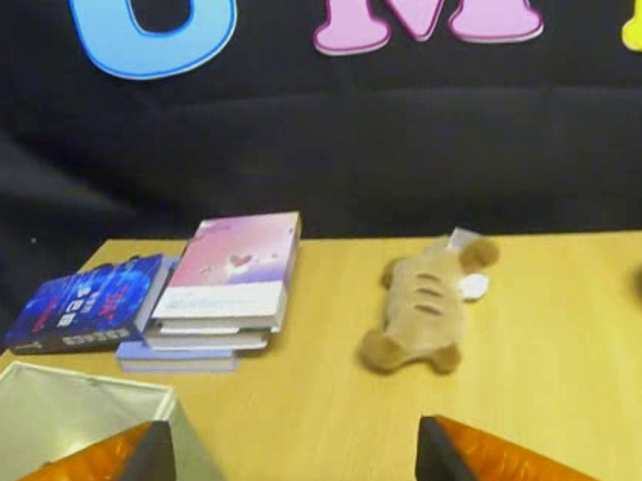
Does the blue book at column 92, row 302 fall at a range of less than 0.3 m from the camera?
no
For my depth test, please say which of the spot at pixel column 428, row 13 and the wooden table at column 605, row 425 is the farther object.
spot at pixel column 428, row 13
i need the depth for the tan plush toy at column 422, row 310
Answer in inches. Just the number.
22.9
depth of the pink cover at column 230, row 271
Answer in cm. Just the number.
66.1
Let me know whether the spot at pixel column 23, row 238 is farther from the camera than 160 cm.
no
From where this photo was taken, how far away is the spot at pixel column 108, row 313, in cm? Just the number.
65.1
